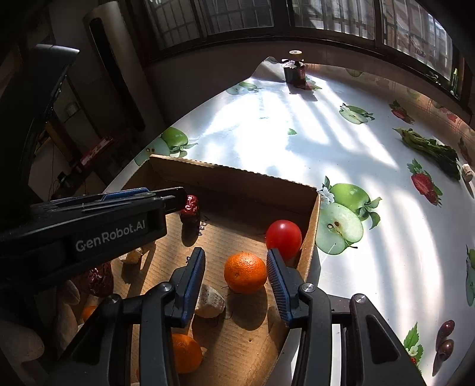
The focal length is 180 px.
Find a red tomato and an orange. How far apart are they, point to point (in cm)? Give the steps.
Red tomato: pixel (283, 237), depth ≈ 13.3 cm
Orange: pixel (245, 273), depth ≈ 11.8 cm
Offset across the image ≈ 3.7 cm
Depth offset = 13.3 - 11.8 = 1.5 cm
Distance = √(offset across the image² + depth offset²) = √(3.7² + 1.5²) = 4.0 cm
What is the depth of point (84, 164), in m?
0.953
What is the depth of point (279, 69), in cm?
40.3
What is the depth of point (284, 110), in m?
0.298
